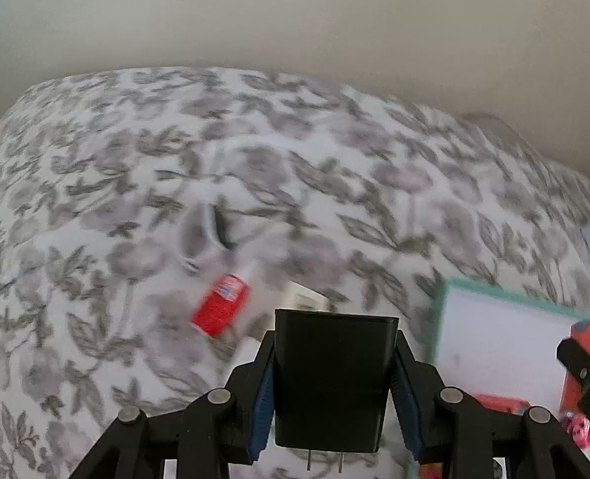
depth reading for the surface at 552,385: 8.1 in
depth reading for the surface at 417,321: 9.7 in
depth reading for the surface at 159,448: 2.5 in
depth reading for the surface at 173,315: 9.6 in
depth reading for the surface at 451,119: 15.1 in
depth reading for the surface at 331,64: 16.0 in
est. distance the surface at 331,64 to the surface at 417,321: 14.9 in
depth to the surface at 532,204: 12.4 in
